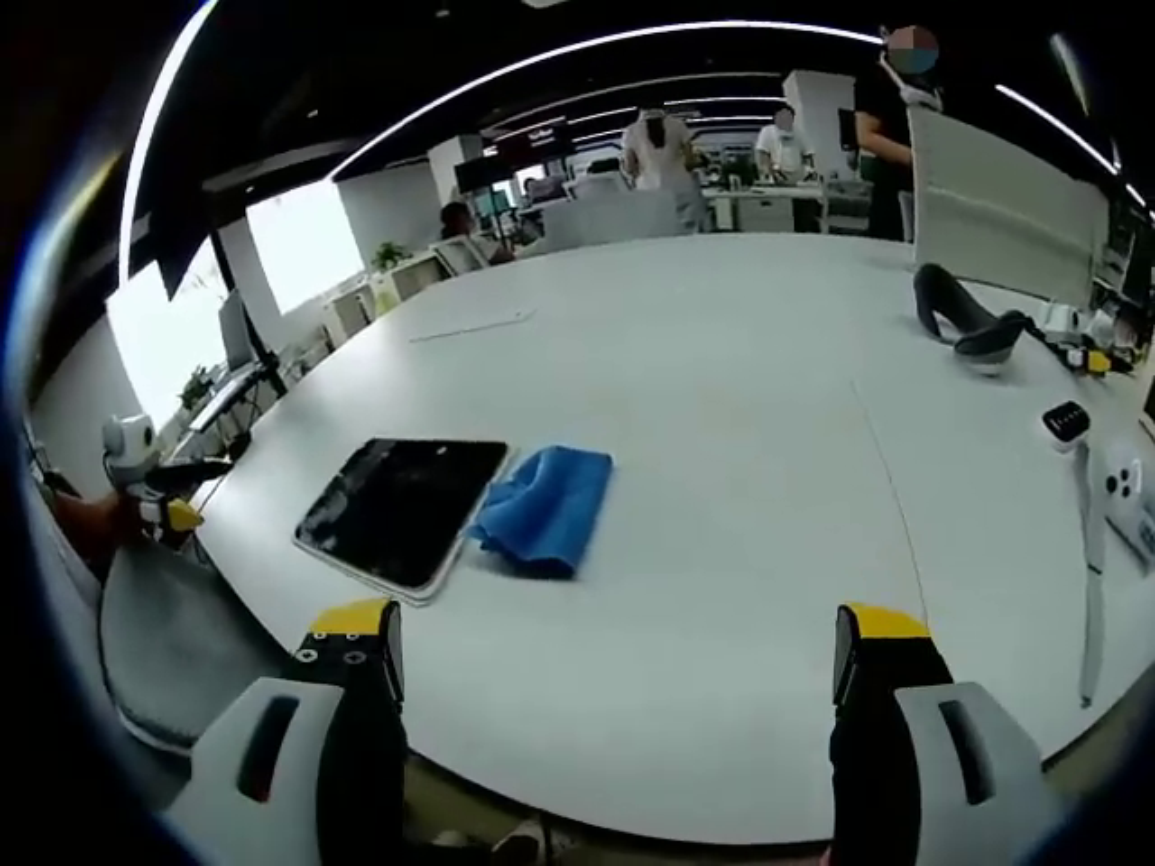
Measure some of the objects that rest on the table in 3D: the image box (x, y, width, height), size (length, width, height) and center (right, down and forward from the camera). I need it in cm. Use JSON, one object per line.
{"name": "blue cloth", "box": [469, 446, 145, 131], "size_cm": [9.0, 8.7, 3.9], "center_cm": [-2.0, 4.9, 25.1]}

